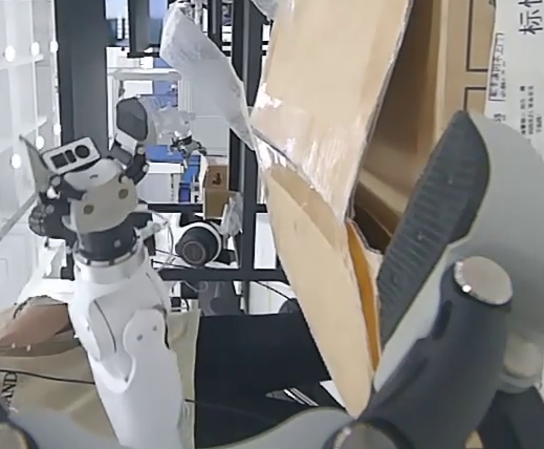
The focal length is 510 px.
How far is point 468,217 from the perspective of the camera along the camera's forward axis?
0.280 ft

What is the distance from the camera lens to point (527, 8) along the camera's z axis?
0.167m

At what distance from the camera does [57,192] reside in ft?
1.478

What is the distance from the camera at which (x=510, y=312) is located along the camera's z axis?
84 millimetres

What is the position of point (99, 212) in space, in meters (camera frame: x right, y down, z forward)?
(-0.165, -0.004, 0.481)

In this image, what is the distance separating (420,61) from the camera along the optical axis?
0.598ft

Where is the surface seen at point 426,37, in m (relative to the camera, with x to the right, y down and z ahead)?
(0.054, -0.063, 0.177)

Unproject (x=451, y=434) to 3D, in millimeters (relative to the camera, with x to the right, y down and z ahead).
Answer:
(21, 25, 73)

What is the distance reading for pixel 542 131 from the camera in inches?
7.18

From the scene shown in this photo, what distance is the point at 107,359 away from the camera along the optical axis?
0.548m

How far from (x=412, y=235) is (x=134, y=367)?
49.9 cm

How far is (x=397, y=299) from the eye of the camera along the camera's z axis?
0.305ft

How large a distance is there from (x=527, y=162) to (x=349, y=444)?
0.169 feet

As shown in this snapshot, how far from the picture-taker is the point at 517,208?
8.5cm
